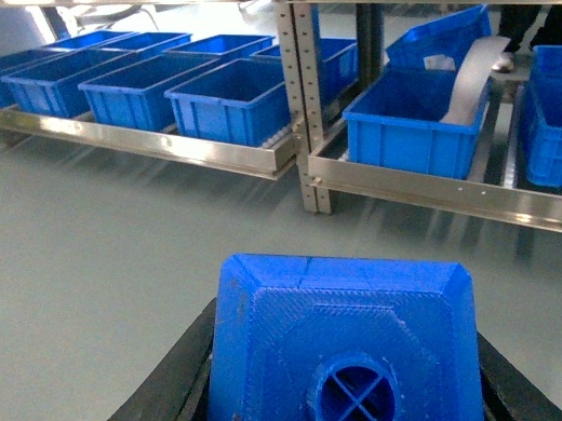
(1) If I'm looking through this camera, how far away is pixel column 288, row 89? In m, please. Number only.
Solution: 1.333
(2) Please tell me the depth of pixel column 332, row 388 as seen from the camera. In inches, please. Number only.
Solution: 2.6
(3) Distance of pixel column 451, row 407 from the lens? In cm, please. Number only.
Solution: 6.5
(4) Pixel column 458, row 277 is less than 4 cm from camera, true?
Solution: No
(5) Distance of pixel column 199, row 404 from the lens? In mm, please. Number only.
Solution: 68
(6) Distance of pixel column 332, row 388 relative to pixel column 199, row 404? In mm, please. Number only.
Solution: 21
